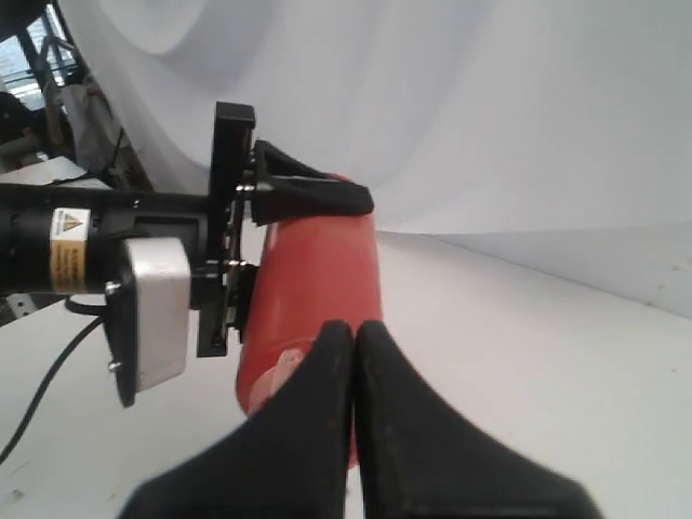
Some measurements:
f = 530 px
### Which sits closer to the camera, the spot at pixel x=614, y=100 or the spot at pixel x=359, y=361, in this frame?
the spot at pixel x=359, y=361

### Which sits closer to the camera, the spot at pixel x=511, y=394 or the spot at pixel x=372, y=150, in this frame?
the spot at pixel x=511, y=394

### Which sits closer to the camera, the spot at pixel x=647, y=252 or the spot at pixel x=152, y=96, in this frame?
the spot at pixel x=647, y=252

